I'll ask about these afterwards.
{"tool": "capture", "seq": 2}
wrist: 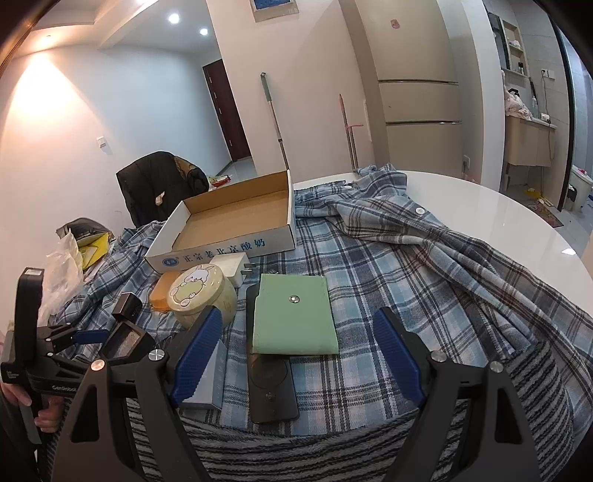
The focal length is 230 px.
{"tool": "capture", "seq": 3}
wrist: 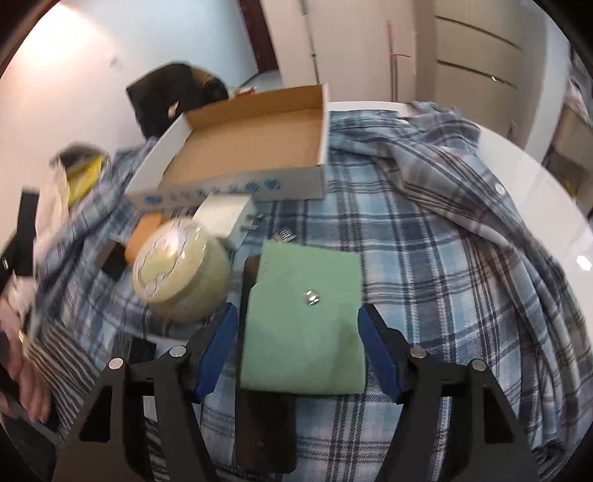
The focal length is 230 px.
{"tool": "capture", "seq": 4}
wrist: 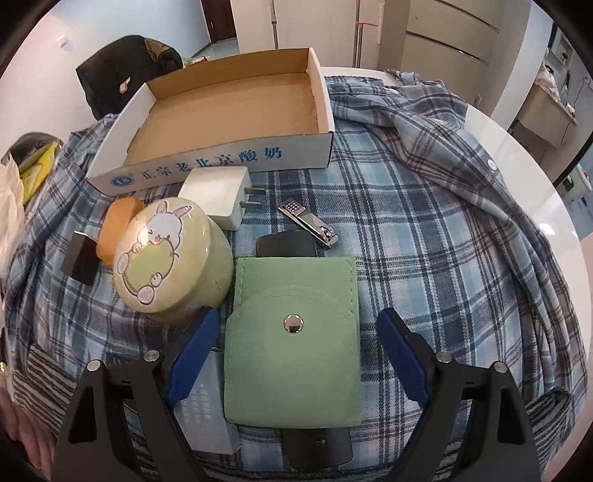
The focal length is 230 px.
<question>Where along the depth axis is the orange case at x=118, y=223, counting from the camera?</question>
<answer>0.15 metres.</answer>
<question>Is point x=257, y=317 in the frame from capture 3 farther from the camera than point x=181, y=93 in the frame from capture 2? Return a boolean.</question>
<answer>False</answer>
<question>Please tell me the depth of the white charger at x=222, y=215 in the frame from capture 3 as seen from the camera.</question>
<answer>0.18 metres.</answer>
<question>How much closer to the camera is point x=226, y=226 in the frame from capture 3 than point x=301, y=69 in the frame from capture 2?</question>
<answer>1.08 metres.</answer>
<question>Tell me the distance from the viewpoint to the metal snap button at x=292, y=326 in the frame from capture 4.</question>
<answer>0.11 metres.</answer>
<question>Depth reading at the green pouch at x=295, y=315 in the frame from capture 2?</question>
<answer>0.19 metres.</answer>
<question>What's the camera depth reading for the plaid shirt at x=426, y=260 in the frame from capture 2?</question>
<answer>0.21 metres.</answer>
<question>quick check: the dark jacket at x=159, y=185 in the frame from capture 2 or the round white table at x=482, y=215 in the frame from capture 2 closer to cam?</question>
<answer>The round white table.</answer>
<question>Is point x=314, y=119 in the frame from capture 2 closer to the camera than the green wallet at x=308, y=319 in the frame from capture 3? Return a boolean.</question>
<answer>False</answer>
